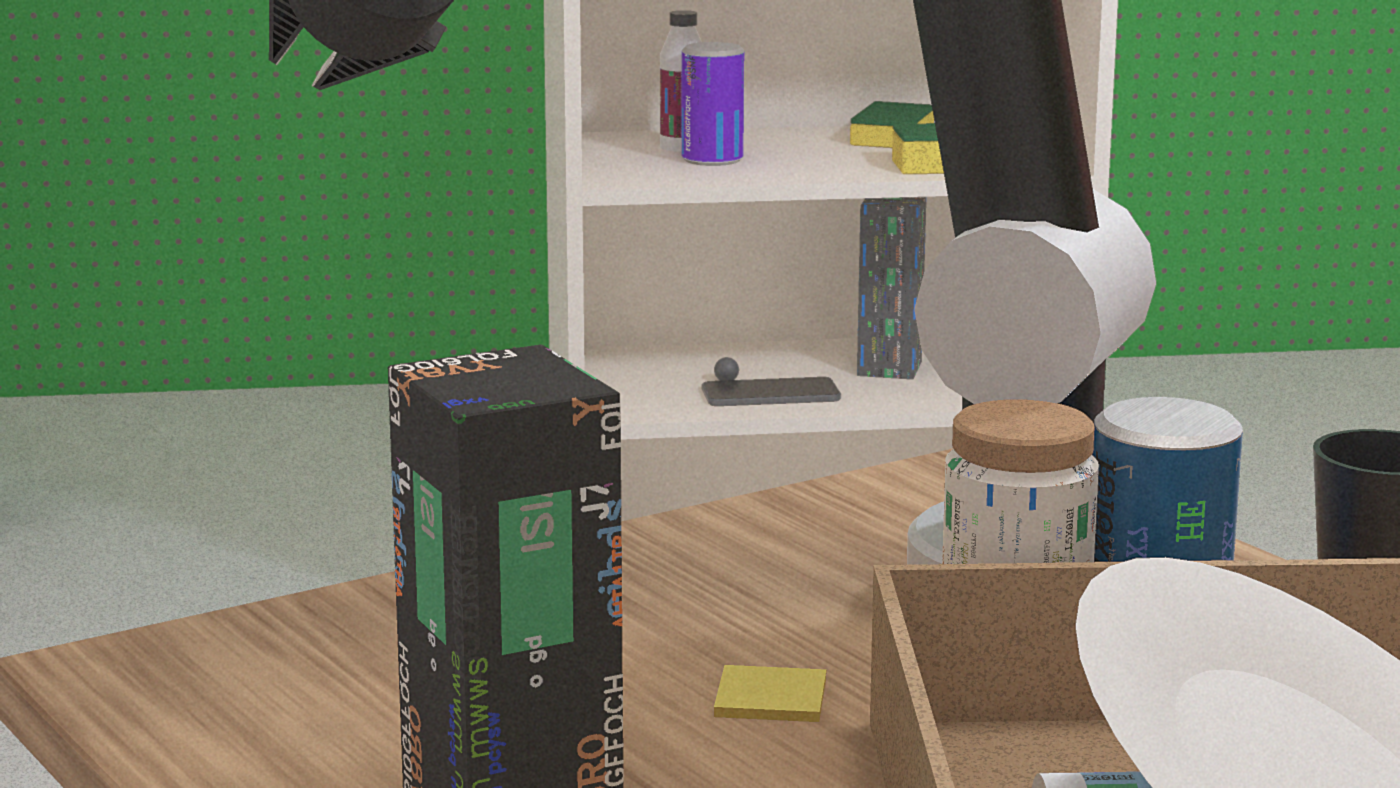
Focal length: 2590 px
Question: How far apart are the tile seen at [770, 693] and the point at [463, 716] in real space, point to point?
(A) 8.3 in
(B) 4.3 in
Answer: (A)

Question: Estimate depth: the tile seen at [770, 693].
(A) 45.7 in
(B) 25.9 in
Answer: (A)

Question: is the camera less than 20 in away from the point at [463, 716]
(A) No
(B) Yes
Answer: (A)

Question: What's the range from the camera to the point at [919, 411]?
(A) 108.4 in
(B) 191.3 in
(C) 337.5 in
(D) 61.4 in
Answer: (A)

Question: From the camera, how far is the point at [1354, 546]?
(A) 47.3 in
(B) 11.5 in
(C) 5.6 in
(D) 23.3 in
Answer: (A)

Question: As seen in the photo, which lies farther from the camera: the point at [1190, 766] or the point at [1350, 474]?
(A) the point at [1350, 474]
(B) the point at [1190, 766]
Answer: (A)

